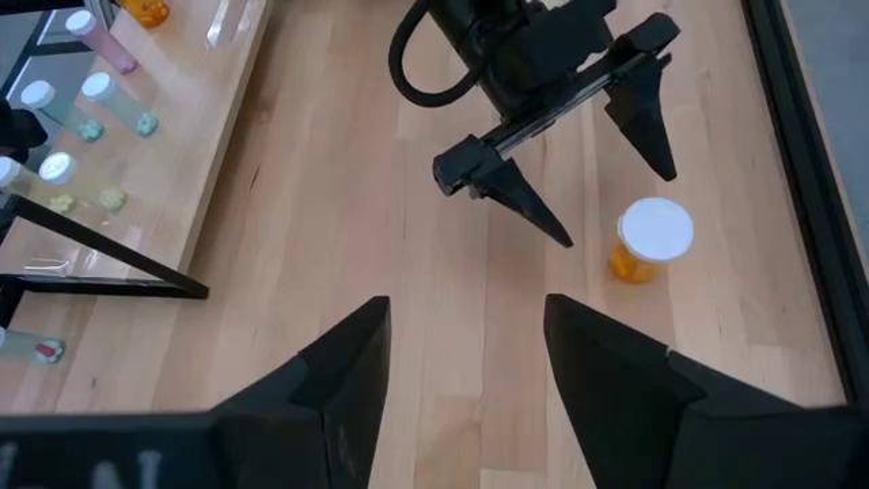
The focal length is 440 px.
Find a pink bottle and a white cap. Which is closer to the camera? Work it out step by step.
Pink bottle: at (101, 41), depth ≈ 44.5 cm
White cap: at (656, 224), depth ≈ 29.3 cm
Depths: 29.3 < 44.5
Closer: white cap
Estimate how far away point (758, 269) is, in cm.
33.2
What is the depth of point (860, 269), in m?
0.30
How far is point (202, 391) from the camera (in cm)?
37.3
